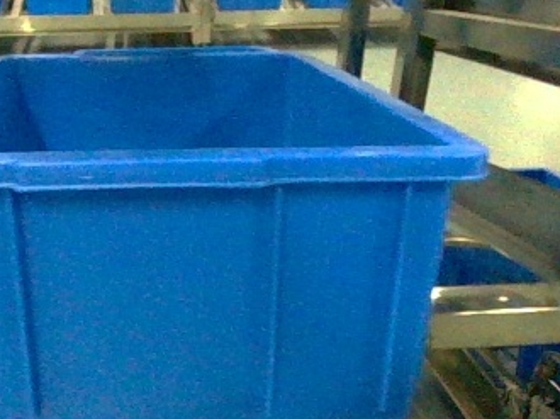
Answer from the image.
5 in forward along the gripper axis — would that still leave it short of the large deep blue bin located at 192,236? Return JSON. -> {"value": true}
